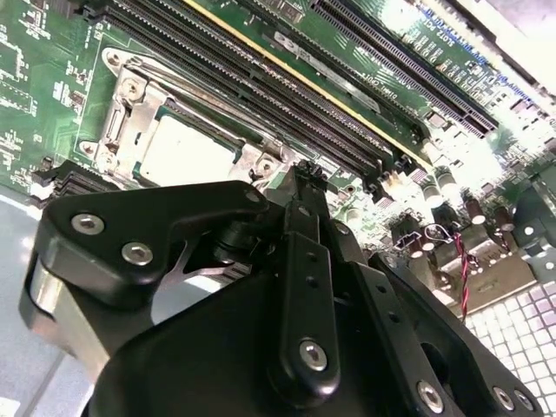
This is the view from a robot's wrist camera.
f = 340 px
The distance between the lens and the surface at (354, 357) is 7.7 centimetres.
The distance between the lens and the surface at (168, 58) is 14.2 centimetres.
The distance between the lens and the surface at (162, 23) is 13.2 centimetres.
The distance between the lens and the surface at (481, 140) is 15.3 centimetres.
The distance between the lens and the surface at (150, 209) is 8.4 centimetres.
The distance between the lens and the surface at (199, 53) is 14.0 centimetres.
